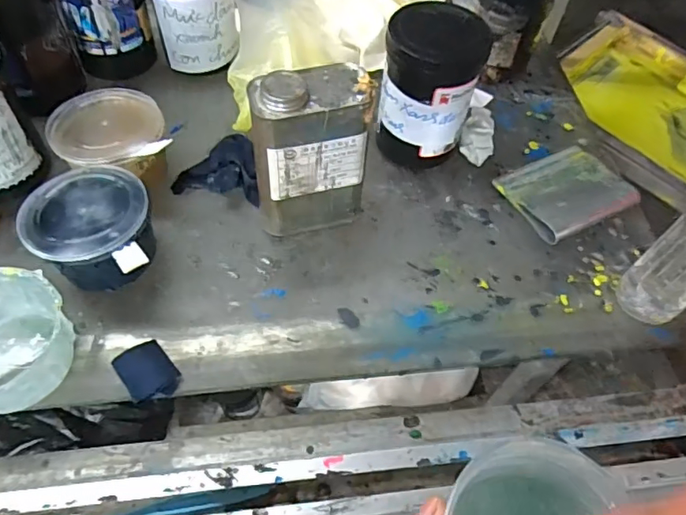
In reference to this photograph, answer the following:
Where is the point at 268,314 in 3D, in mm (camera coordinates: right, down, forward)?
(-73, 57, 524)

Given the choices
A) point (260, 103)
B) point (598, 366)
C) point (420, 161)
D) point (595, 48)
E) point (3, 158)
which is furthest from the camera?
point (598, 366)

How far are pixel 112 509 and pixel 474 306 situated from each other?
370 millimetres

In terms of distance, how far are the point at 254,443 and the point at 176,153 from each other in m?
0.355

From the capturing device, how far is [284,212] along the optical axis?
0.551 metres

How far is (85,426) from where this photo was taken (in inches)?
37.51

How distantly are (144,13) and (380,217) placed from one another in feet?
1.300

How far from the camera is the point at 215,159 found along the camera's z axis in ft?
1.975

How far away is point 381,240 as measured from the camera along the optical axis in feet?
1.908

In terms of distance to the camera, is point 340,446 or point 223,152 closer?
point 340,446

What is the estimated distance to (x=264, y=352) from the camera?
1.659ft

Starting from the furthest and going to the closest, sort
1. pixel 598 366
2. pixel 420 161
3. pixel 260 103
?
1. pixel 598 366
2. pixel 420 161
3. pixel 260 103

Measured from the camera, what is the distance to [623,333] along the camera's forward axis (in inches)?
21.14

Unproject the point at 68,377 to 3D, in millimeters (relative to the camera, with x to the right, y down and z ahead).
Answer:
(-246, 108, 473)

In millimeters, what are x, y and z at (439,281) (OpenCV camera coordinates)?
(99, 25, 546)

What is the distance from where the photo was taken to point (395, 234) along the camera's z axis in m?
0.586

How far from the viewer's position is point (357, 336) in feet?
1.707

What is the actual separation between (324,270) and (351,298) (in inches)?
1.66

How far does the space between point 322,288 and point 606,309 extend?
0.964 feet

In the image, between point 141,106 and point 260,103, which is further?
point 141,106

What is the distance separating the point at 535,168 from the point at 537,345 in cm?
22.8

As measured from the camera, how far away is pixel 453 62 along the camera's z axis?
0.532 m

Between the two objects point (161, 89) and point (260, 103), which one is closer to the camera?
point (260, 103)
